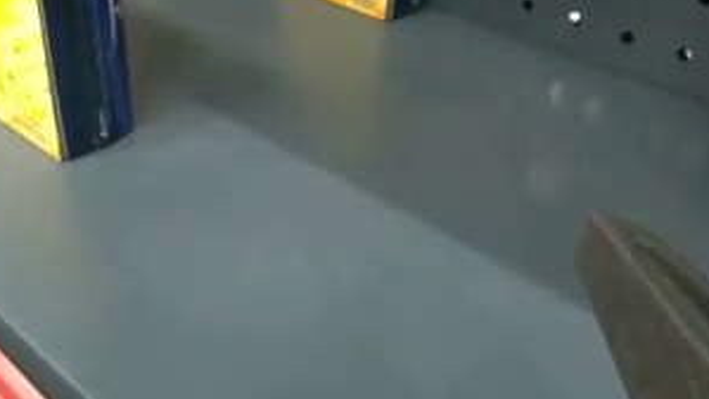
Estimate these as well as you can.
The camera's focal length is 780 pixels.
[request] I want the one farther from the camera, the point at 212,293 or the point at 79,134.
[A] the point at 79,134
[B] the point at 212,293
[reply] A
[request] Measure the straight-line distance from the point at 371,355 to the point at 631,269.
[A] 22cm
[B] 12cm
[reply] B
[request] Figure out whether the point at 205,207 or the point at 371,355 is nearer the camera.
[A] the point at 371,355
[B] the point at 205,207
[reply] A
